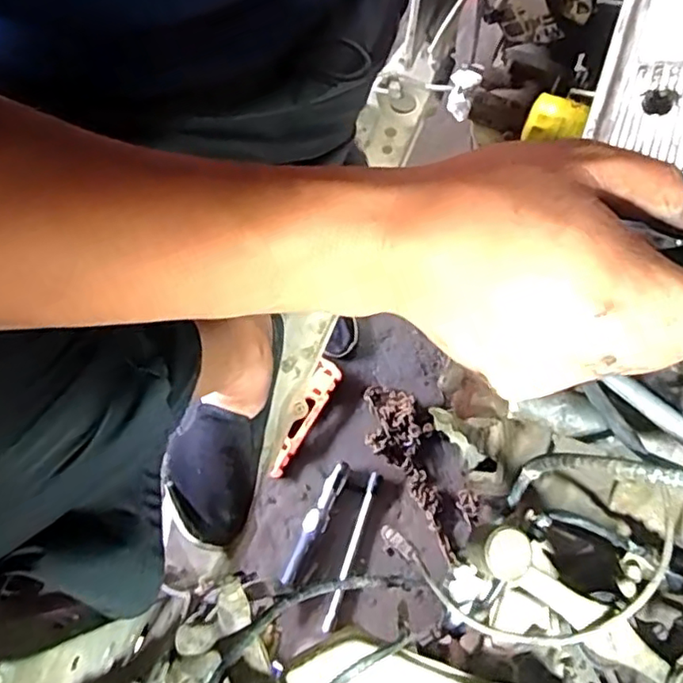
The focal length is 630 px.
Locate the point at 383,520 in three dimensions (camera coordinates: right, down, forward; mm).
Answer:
(78, 324, 1182)

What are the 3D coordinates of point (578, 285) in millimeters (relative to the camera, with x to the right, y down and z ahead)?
(82, -19, 211)

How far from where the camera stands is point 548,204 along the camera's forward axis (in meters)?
0.21

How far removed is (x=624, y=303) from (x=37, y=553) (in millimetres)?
302

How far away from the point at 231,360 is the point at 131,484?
8.30 inches

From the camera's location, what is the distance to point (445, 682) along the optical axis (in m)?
0.41

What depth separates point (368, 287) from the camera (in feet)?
0.79

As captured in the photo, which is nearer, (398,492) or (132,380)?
(132,380)

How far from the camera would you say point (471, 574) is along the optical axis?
0.48 metres

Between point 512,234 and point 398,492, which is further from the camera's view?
point 398,492

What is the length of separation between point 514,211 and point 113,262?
0.475 ft

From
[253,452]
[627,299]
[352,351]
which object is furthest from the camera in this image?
[352,351]

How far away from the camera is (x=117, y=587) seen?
381 millimetres

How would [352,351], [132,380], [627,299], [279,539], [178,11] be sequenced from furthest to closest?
[352,351]
[279,539]
[132,380]
[178,11]
[627,299]

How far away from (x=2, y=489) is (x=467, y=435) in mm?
366

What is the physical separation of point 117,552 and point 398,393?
3.013 feet

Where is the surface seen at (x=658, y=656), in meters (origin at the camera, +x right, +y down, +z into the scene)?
(0.195, 0.192, 0.397)

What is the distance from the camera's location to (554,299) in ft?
0.71

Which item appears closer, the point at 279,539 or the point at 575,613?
the point at 575,613

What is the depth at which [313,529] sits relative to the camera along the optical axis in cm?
117.6

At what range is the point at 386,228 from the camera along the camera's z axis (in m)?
0.23

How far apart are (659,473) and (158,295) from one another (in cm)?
27.9

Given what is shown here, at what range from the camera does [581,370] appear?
228 millimetres
